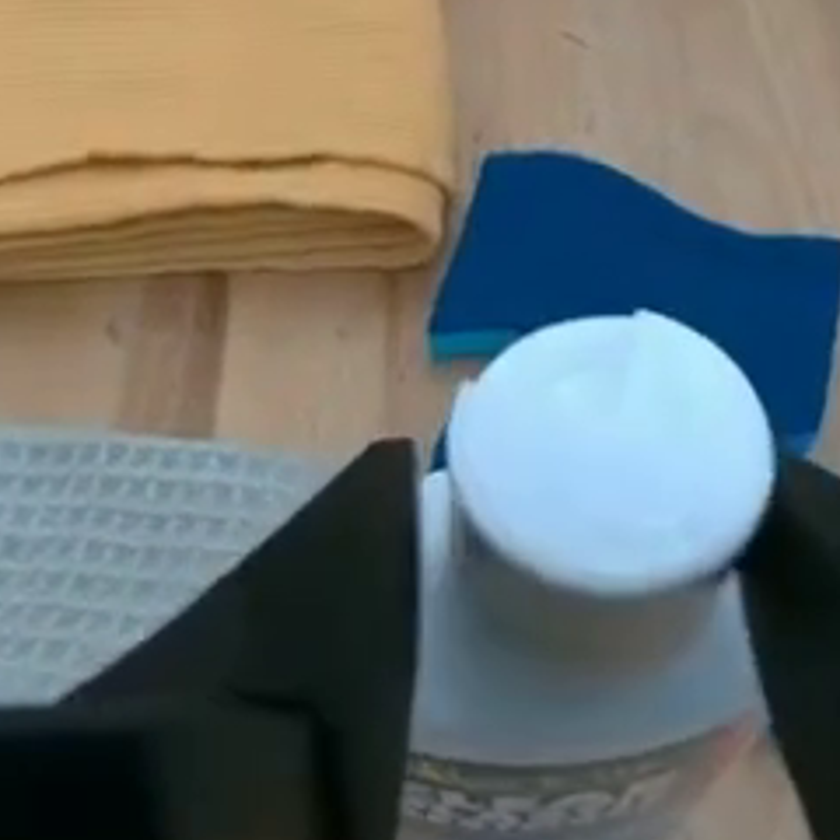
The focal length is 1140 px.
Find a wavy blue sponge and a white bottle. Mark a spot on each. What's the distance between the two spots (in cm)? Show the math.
Wavy blue sponge: pixel (575, 243), depth: about 31.4 cm
White bottle: pixel (586, 715), depth: about 10.7 cm
Offset across the image: about 5.6 cm
Depth offset = 31.4 - 10.7 = 20.7 cm
Total distance = sqrt(offset across the image^2 + depth offset^2) = sqrt(5.6^2 + 20.7^2) = 21.4 cm
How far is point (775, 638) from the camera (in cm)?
9.4
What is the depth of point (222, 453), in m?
0.275
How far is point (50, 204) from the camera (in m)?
0.310
